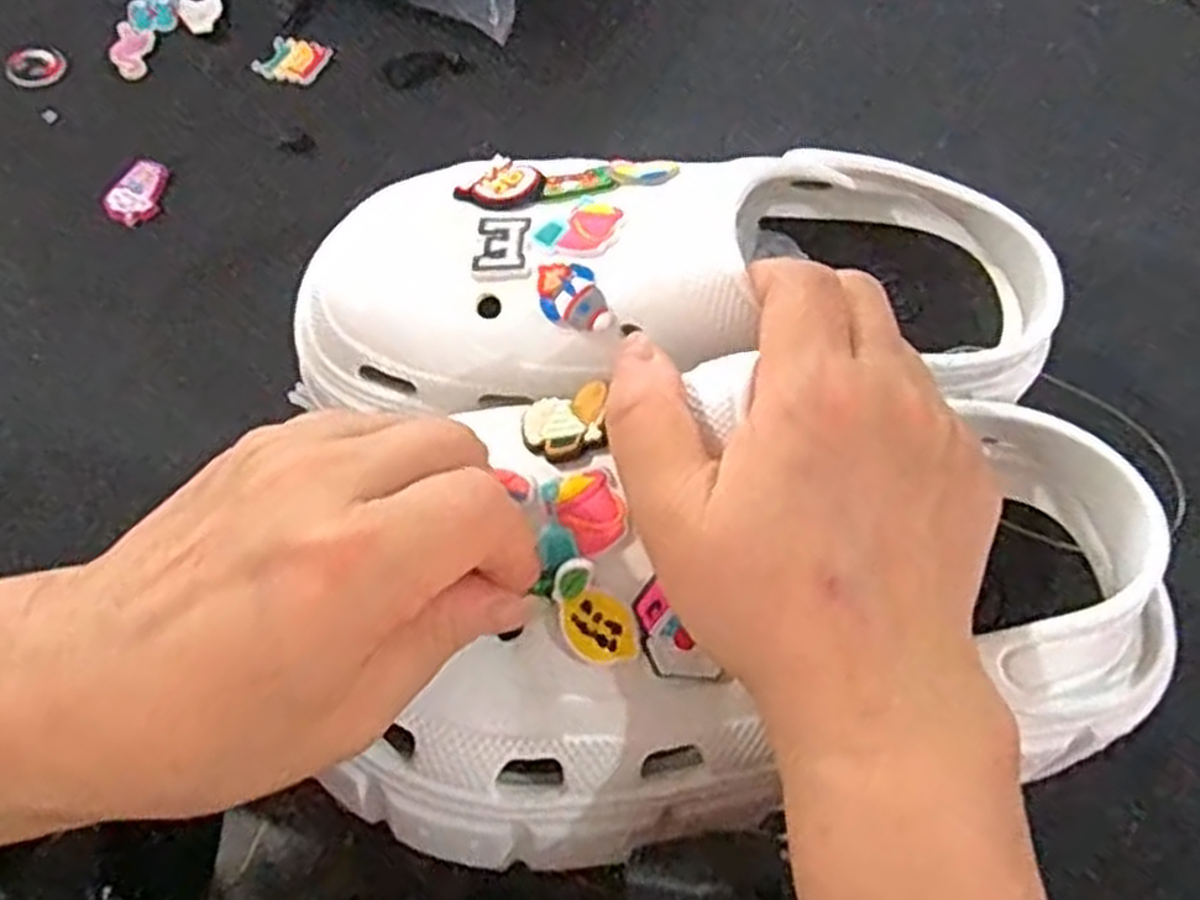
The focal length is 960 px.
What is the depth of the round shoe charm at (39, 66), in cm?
47.0
